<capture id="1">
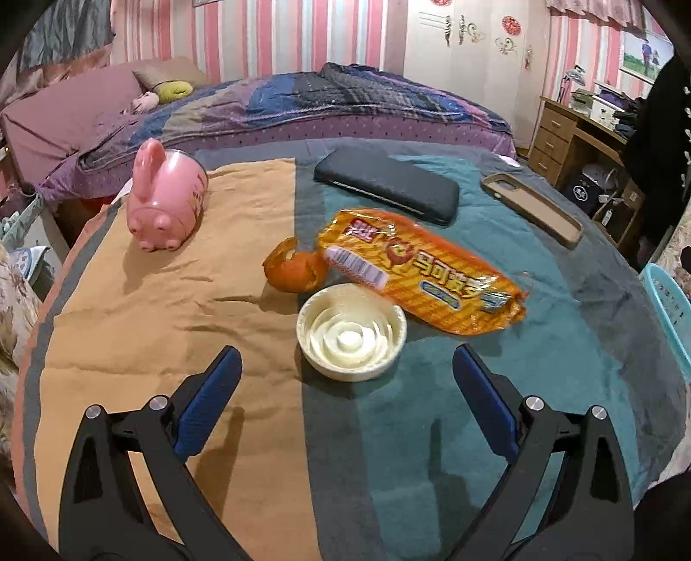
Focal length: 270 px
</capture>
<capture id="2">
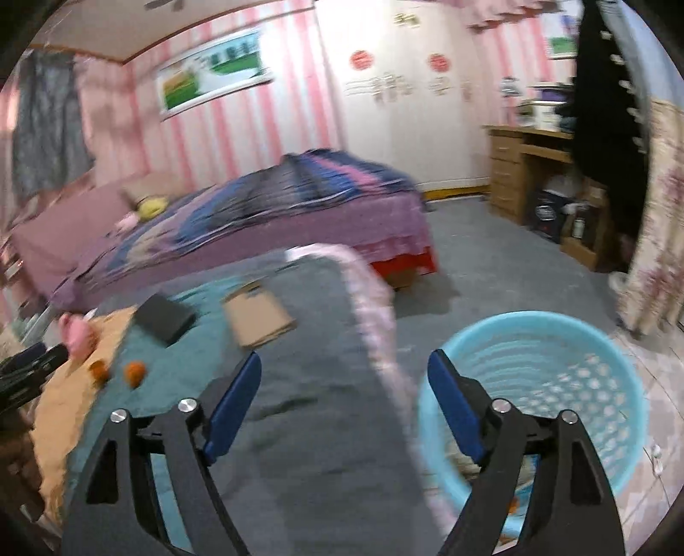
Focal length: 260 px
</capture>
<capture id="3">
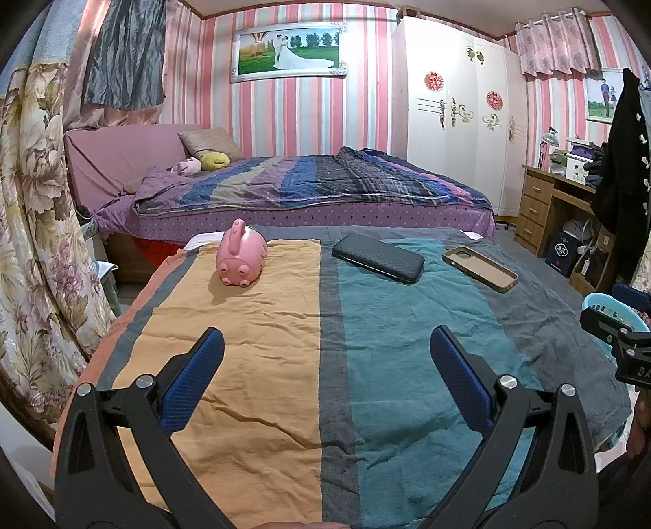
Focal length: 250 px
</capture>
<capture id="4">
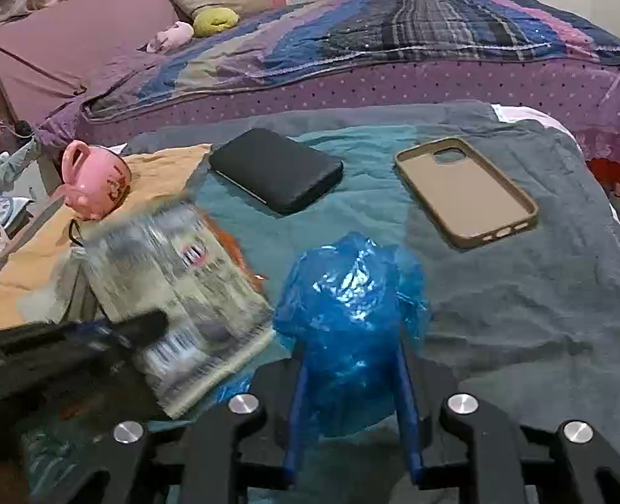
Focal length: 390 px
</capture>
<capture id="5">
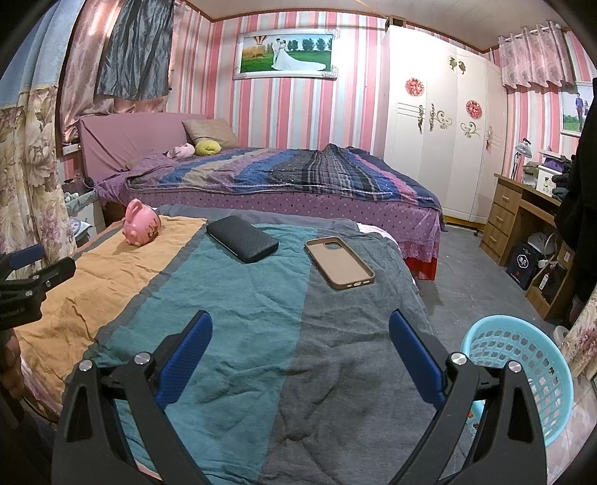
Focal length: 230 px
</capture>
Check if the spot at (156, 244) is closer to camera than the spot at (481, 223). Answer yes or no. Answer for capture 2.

yes

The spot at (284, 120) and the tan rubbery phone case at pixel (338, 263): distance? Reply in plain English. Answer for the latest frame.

Straight-line distance, the spot at (284, 120) to the tan rubbery phone case at pixel (338, 263): 107.6 in.

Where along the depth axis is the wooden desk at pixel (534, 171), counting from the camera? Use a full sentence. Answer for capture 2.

Measured from the camera, the wooden desk at pixel (534, 171) is 54.3 in away.

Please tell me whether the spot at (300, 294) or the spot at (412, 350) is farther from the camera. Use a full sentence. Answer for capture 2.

Between the spot at (300, 294) and the spot at (412, 350), the greater distance from the camera belongs to the spot at (412, 350).

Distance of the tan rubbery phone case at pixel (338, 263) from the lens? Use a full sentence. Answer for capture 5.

In camera coordinates, the tan rubbery phone case at pixel (338, 263) has a depth of 15.2 in.

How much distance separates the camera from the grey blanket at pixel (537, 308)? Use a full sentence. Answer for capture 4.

The distance from the camera to the grey blanket at pixel (537, 308) is 7.9 in.

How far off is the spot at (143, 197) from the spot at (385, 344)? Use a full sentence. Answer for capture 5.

The actual distance between the spot at (385, 344) and the spot at (143, 197) is close to 52.2 in.

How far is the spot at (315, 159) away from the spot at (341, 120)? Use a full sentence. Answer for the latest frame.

As the crow flies, the spot at (315, 159) to the spot at (341, 120) is 53.0 in.

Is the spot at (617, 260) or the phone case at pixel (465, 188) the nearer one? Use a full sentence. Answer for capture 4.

For the spot at (617, 260) versus the phone case at pixel (465, 188), closer to the camera is the spot at (617, 260).

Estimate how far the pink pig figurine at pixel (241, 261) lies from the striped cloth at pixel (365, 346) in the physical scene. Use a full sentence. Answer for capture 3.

In the real scene, the striped cloth at pixel (365, 346) and the pink pig figurine at pixel (241, 261) are separated by 8.1 in, point to point.

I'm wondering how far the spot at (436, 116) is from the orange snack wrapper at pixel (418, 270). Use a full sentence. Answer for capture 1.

The 3D distance between the orange snack wrapper at pixel (418, 270) and the spot at (436, 116) comes to 31.3 in.

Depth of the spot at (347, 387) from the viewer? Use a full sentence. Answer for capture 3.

Along the camera's viewing axis, the spot at (347, 387) is 8.4 in out.

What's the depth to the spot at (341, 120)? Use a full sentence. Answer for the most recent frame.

The depth at the spot at (341, 120) is 98.3 in.

